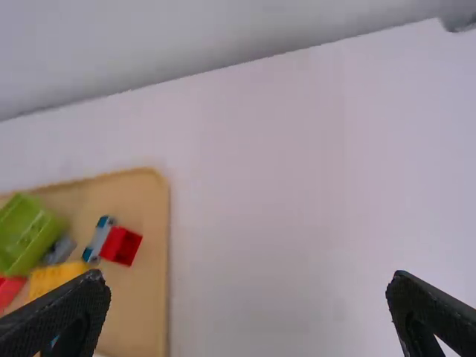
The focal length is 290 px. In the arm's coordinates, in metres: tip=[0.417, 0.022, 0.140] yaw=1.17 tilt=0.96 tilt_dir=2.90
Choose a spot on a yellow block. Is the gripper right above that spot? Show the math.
Yellow block: at (47, 278)
Going straight down, the gripper lands at: (290, 315)
Offset right in the image ≈ -0.230 m
Offset up in the image ≈ 0.034 m
Image right, in the arm's axes = (cos(yaw), sin(yaw)) = (cos(1.17), sin(1.17)) = (0.390, 0.921)
Image up, in the arm's axes = (-sin(yaw), cos(yaw)) = (-0.921, 0.390)
Move = offset right × image right + offset up × image up = -0.230 × (0.390, 0.921) + 0.034 × (-0.921, 0.390) = (-0.121, -0.199) m
New position = tip + move = (0.417, 0.022) + (-0.121, -0.199) = (0.296, -0.177) m
Distance to move = √((-0.121)² + (-0.199)²) = 0.233 m
Lined up (within 0.02 m)? 0.233 ≥ 0.02, so no
